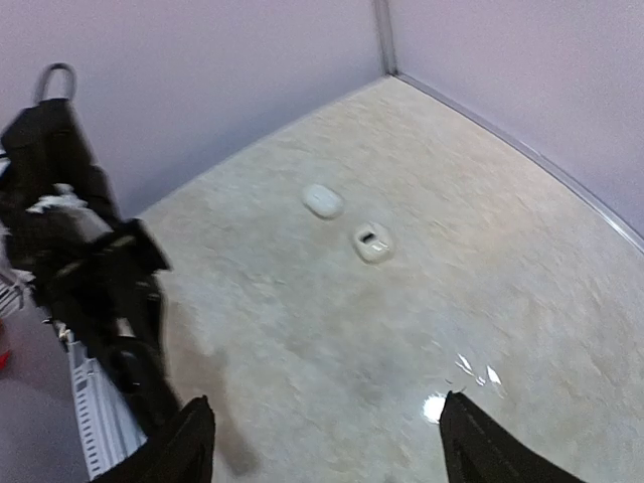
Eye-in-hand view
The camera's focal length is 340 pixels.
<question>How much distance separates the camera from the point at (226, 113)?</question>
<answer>63.6 cm</answer>
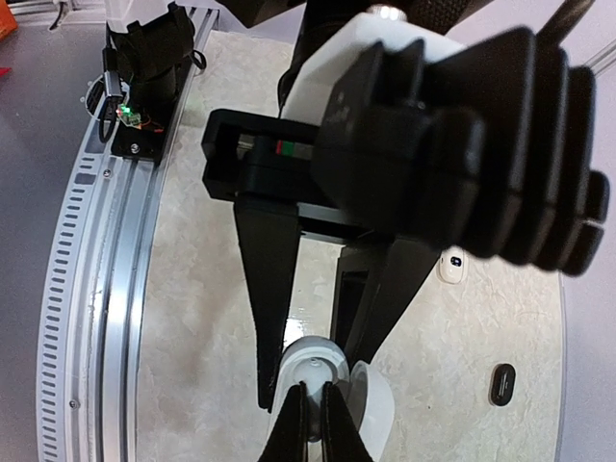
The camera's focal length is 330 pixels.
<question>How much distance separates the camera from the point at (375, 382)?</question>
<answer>9.2 cm</answer>
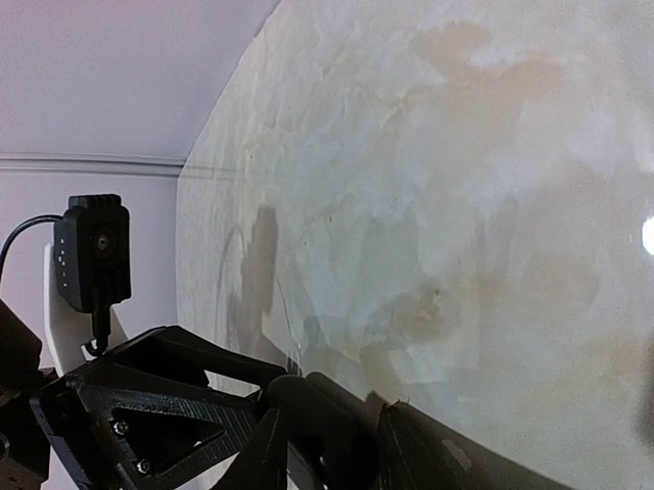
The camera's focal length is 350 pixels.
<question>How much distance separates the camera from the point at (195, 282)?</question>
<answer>38.2 cm</answer>
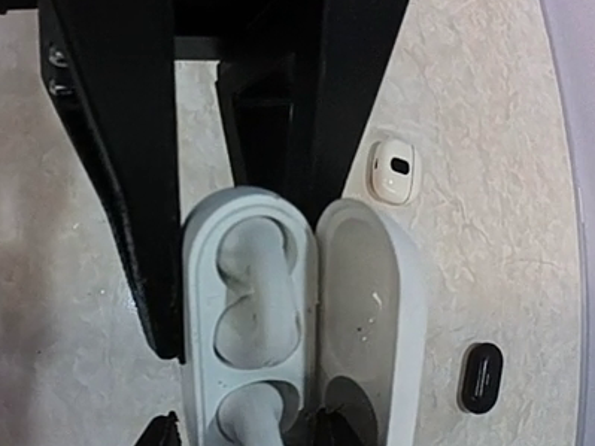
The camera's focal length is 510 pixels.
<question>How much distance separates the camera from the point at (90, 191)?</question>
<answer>31.9 cm</answer>
